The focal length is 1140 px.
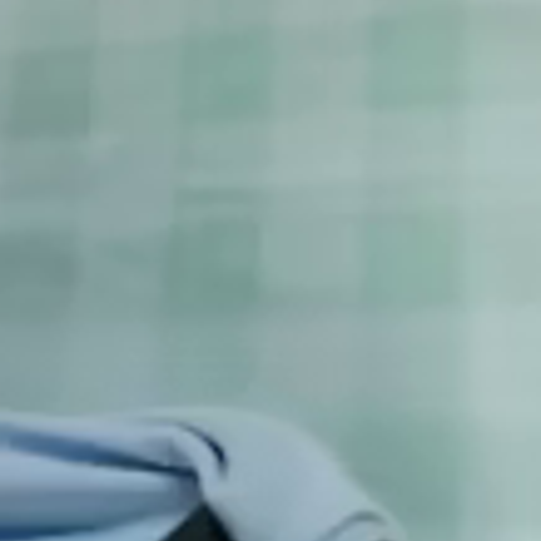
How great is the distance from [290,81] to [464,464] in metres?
0.171

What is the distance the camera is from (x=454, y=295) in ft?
1.414

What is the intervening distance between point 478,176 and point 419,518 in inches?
5.20

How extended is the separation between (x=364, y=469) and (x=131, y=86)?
0.193 metres

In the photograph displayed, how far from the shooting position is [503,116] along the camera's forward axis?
0.444 metres

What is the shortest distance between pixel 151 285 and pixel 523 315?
148 millimetres

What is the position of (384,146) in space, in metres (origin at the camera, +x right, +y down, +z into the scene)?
(0.045, -0.049, 0.453)

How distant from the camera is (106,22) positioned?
19.74 inches

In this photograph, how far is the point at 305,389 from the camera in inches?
17.18

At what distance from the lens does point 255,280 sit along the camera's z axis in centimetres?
45.2

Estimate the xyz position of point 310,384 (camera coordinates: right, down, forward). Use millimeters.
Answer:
(15, 44, 436)

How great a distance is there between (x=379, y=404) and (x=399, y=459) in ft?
0.071

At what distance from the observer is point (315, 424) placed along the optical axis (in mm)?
433

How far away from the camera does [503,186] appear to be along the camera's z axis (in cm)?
43.6

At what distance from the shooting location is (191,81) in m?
0.484

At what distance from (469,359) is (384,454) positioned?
47mm

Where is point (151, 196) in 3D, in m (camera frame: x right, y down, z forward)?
(-0.050, -0.031, 0.473)

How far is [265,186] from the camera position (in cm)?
46.2
